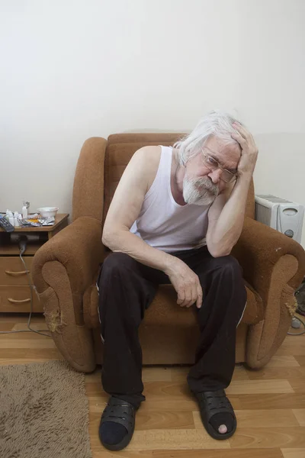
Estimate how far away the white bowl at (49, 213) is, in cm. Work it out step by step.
Edges: (37, 211), (57, 210)
True size ≈ 10.3 cm
Apparent size = sqrt((57 - 37)^2 + (211 - 210)^2) = 20 px
Focal length ≈ 340 px
Depth = focal length * true size / apparent size = 340 * 10.3 / 20 = 175.1 cm
